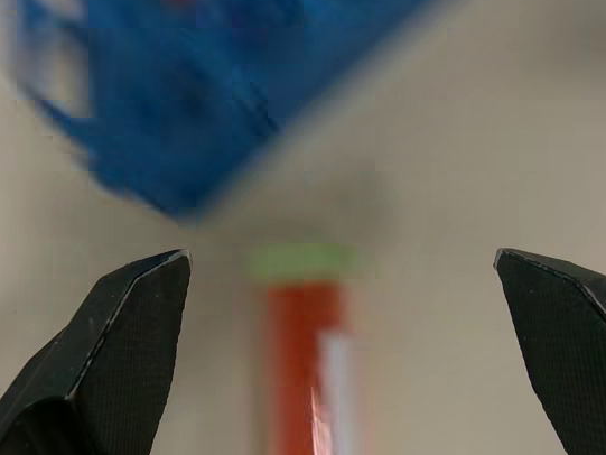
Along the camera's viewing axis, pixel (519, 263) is 9.2 centimeters out.
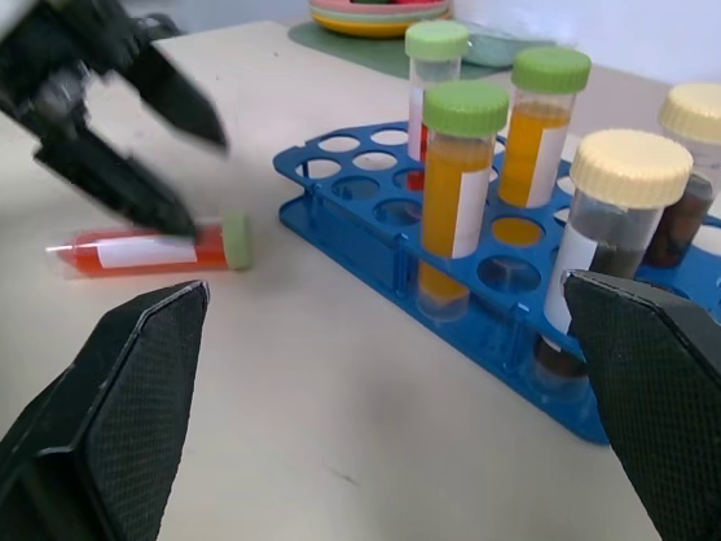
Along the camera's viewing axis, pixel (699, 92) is 21.2 centimeters out.
